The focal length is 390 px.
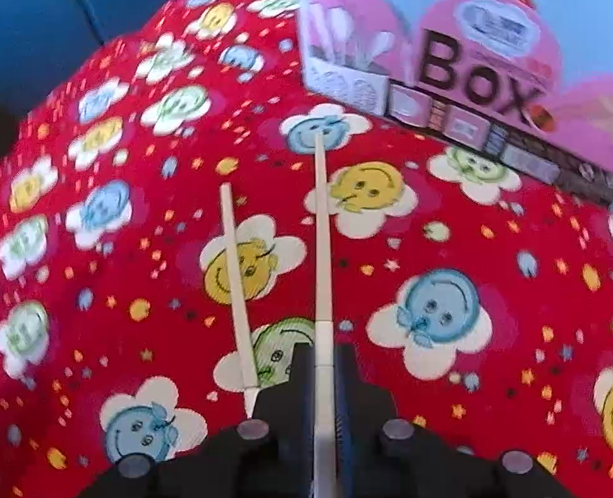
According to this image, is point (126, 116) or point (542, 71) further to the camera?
point (126, 116)

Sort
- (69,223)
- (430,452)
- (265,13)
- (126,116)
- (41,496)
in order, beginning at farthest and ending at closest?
(265,13) > (126,116) > (69,223) > (41,496) > (430,452)

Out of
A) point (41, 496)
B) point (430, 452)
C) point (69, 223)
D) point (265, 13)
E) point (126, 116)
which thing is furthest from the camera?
point (265, 13)

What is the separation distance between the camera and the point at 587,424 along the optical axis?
98mm

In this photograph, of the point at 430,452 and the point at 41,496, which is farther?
the point at 41,496

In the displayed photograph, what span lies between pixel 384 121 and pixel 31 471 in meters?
0.228

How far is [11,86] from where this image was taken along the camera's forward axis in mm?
502

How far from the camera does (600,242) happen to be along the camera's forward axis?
12.9 cm

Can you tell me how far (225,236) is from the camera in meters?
0.154

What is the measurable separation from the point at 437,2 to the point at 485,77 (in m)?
0.035

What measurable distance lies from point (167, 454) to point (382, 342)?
8.3cm

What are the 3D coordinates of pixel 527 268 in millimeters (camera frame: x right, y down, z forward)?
(81, 7, 127)

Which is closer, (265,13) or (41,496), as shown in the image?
(41,496)

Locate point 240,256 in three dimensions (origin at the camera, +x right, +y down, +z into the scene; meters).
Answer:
(-0.026, 0.003, 0.149)

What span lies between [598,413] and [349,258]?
110mm

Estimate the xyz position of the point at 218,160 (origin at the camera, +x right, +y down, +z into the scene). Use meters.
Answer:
(-0.041, -0.041, 0.174)

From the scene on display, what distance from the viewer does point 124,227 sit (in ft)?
0.544

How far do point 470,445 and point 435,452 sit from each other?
48 mm

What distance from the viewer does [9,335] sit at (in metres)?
0.146

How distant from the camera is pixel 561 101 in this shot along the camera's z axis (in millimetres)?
118

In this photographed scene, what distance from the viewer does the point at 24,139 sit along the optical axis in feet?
0.703

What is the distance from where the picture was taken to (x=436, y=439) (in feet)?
0.240

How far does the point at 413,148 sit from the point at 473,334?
85 millimetres
